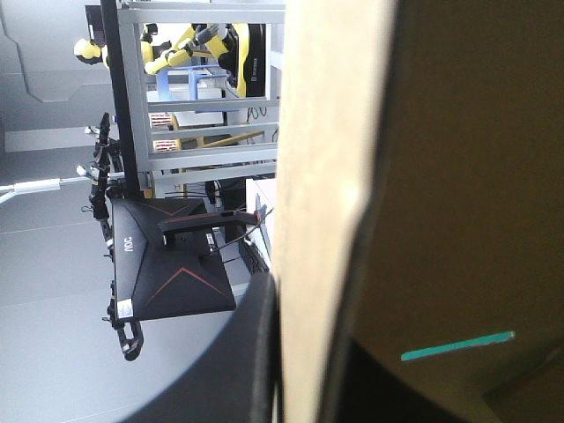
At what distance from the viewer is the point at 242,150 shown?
6.925ft

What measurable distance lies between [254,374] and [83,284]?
4.338m

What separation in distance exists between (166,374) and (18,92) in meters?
4.410

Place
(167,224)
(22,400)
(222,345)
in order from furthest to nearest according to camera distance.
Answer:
(22,400), (167,224), (222,345)

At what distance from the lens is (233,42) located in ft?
11.358

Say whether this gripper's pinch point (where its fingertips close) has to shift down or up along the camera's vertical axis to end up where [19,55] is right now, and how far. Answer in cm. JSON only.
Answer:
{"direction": "up", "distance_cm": 174.4}

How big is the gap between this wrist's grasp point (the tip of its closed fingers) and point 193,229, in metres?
1.611

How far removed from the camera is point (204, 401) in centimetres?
6.3

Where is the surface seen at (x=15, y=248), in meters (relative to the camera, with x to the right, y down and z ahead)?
(-2.559, 0.567, 4.288)

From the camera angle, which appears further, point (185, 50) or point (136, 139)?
point (185, 50)

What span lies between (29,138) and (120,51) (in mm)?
4906

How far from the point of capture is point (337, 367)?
73 mm

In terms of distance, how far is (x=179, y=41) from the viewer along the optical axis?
342.2cm

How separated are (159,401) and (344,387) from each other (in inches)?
1.08

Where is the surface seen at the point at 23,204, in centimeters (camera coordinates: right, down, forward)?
(-281.0, 16.5, 485.1)

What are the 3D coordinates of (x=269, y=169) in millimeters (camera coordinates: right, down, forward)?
(-47, -104, 2213)

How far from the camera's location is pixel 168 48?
3.433 meters

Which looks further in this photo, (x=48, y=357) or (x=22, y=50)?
(x=22, y=50)

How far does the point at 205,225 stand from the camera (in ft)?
5.562

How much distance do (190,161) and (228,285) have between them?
2.342 feet

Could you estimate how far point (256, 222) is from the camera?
172.3cm

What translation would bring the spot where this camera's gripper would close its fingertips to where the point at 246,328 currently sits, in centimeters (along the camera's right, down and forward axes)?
(-0.8, -0.4, -3.3)

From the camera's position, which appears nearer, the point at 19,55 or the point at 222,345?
the point at 222,345

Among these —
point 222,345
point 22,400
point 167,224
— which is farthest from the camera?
point 22,400

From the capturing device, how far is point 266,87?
10.596 feet

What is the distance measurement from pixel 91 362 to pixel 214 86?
3013mm

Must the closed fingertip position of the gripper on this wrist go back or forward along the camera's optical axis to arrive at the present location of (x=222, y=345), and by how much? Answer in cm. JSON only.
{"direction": "back", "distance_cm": 3.9}
